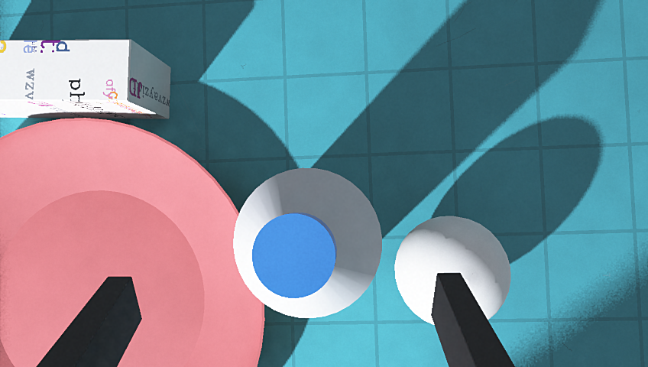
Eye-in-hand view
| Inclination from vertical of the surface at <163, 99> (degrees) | 0 deg |
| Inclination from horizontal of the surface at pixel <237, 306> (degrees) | 25 deg |
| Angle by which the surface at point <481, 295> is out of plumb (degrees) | 68 deg |
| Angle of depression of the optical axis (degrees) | 86 deg |
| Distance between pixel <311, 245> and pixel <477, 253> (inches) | 5 inches |
